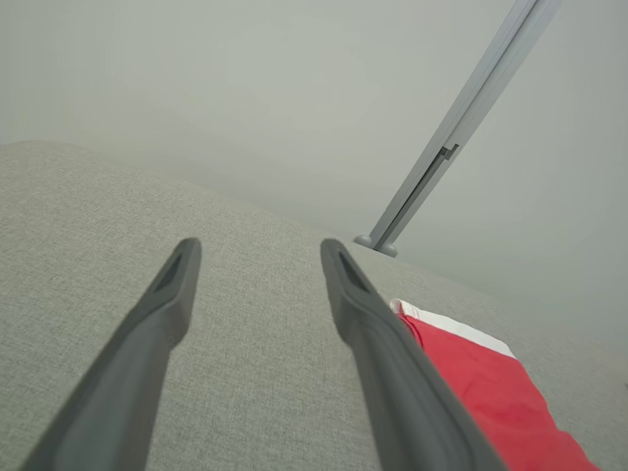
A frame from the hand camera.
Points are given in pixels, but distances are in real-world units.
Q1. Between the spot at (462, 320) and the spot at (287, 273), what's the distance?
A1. Around 22.6 centimeters

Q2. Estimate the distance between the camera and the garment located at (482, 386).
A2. Around 25.4 centimeters

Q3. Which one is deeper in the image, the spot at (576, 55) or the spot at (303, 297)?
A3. The spot at (576, 55)

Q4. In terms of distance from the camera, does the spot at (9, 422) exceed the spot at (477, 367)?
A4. No

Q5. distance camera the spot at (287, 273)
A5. Around 34.5 centimeters

